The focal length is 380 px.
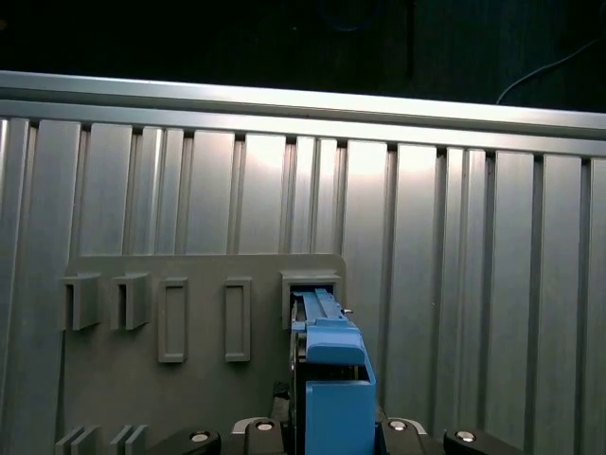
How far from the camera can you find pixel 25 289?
278 mm

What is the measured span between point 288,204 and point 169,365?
14.8 centimetres

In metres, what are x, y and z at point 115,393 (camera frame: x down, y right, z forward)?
(0.118, -0.138, 0.272)

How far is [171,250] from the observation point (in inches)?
11.08

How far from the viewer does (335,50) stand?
1.086 m

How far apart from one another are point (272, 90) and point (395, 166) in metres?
0.112

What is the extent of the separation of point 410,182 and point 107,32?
1150 mm

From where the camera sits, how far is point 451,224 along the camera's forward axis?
0.292m

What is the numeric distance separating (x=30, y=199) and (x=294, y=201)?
0.200 meters

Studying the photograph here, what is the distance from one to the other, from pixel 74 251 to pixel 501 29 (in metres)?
1.281

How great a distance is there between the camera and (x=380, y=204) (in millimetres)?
290

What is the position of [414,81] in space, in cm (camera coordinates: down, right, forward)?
(-44.1, 32.3, 108.7)

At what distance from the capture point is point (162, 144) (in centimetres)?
28.6

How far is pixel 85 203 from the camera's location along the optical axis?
11.06 inches

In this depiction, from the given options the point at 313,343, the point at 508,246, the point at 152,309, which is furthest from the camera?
the point at 508,246

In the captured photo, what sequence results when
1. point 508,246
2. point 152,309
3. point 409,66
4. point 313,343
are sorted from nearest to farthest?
point 313,343, point 152,309, point 508,246, point 409,66

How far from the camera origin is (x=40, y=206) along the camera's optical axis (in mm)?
280

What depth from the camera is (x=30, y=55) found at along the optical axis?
1.058 metres

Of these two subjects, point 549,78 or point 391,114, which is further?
point 549,78

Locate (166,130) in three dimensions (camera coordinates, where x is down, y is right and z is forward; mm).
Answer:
(-78, -105, 286)

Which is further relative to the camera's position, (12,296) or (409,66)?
(409,66)

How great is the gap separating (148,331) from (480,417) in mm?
262
